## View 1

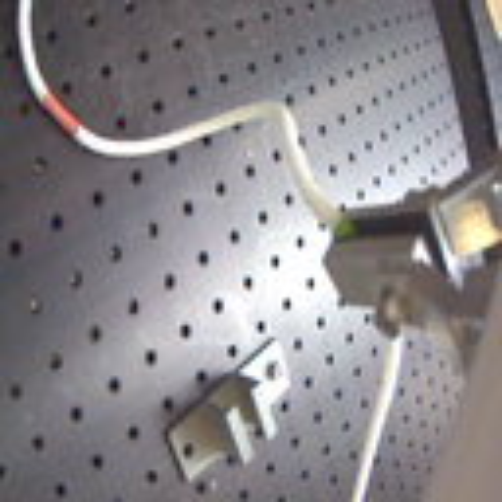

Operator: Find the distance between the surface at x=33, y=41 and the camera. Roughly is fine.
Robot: approx. 19 cm
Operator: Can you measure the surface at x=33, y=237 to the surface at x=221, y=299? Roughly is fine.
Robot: approx. 12 cm
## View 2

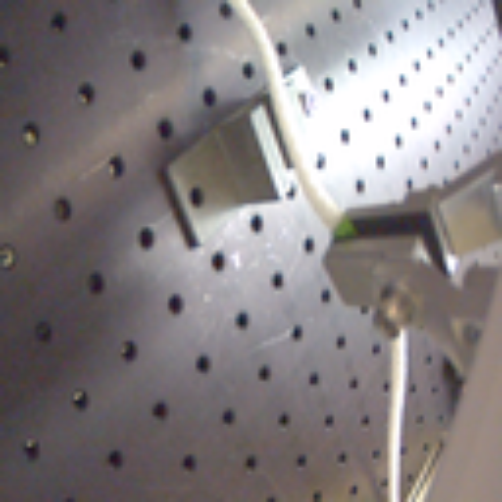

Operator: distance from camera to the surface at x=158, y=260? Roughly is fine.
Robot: approx. 17 cm
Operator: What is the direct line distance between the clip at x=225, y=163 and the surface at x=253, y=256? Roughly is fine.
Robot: approx. 4 cm
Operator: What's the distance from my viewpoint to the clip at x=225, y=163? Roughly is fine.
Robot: approx. 18 cm
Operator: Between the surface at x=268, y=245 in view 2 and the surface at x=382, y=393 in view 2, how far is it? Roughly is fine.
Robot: approx. 12 cm
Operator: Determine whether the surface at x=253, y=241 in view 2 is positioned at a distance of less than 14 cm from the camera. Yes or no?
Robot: no
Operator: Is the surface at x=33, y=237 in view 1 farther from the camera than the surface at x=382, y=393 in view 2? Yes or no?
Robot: no
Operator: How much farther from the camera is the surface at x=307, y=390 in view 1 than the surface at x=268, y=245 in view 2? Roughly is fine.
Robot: 10 cm
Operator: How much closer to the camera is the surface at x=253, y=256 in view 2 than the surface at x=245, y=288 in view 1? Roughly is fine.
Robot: 8 cm
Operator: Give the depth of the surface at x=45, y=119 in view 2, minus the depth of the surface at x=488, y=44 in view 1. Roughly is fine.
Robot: -40 cm
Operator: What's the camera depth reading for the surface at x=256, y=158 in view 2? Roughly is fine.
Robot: approx. 17 cm
